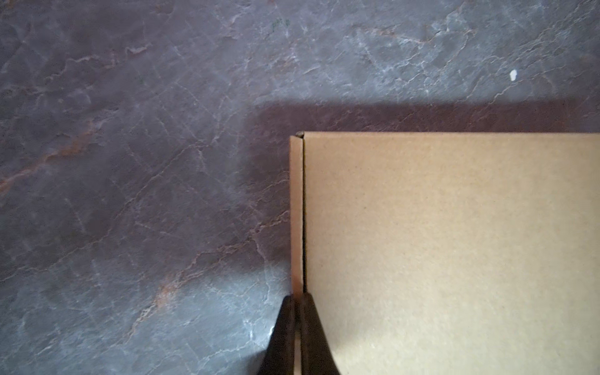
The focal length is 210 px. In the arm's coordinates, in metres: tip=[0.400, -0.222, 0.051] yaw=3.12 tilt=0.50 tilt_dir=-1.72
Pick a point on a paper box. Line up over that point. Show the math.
Paper box: pixel (455, 243)
Spot straight below the gripper: (291, 272)
Error right in the picture ~ 0.078 m
Error up in the picture ~ 0.025 m
Picture right, in the arm's axes = (cos(yaw), sin(yaw)) = (cos(3.12), sin(3.12)) = (-1.000, 0.022)
Picture up, in the arm's axes = (-sin(yaw), cos(yaw)) = (-0.022, -1.000)
Move = error right * picture right + error up * picture up = 0.078 * (-1.000, 0.022) + 0.025 * (-0.022, -1.000) = (-0.079, -0.023) m
New position = tip + move = (0.400, -0.222) + (-0.079, -0.023) = (0.321, -0.245) m
Distance to move = sqrt((-0.079)**2 + (-0.023)**2) = 0.082 m
Lined up already (within 0.02 m)? 0.082 >= 0.02, so no
